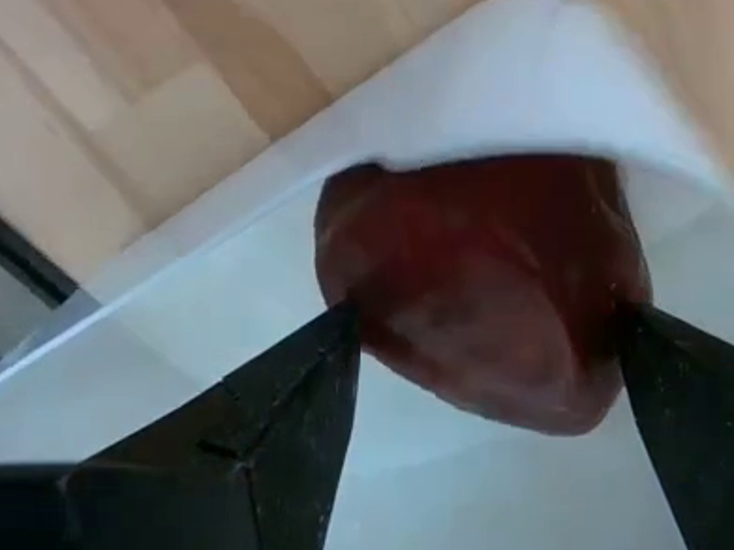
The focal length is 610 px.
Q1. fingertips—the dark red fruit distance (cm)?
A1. about 1.6 centimetres

